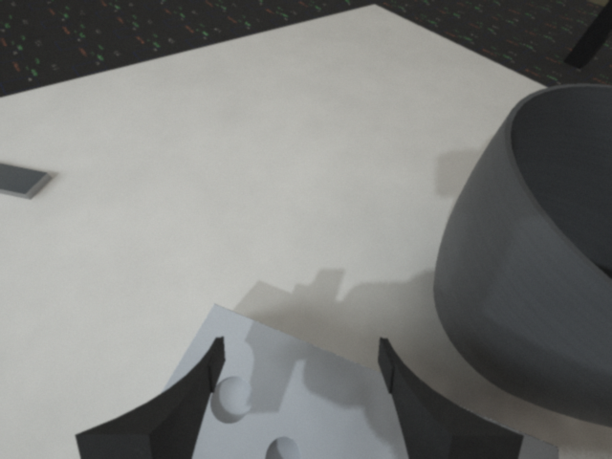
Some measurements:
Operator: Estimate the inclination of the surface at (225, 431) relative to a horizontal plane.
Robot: Approx. 0°
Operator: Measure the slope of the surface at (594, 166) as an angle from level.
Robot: Approx. 84°
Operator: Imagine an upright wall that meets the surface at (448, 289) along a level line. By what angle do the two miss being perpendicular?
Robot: Approx. 77°
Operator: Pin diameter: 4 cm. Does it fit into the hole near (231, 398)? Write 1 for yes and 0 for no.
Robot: 0
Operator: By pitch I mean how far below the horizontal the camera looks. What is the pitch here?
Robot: Approx. 54°
